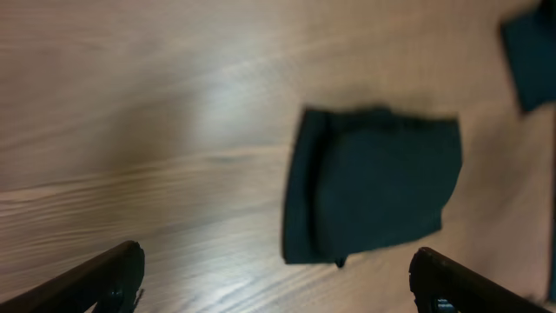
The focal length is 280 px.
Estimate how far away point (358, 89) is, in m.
0.336
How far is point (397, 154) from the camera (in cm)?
33.4
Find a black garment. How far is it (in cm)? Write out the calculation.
Position in the image: (377, 159)
Opposite edges: (372, 109), (372, 249)
Apparent size = 249 - 109 = 140 px
True size ≈ 17.5 cm
Distance from the camera = focal length × true size / apparent size = 280 × 17.5 / 140 = 35.0 cm
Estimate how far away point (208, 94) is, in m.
0.289
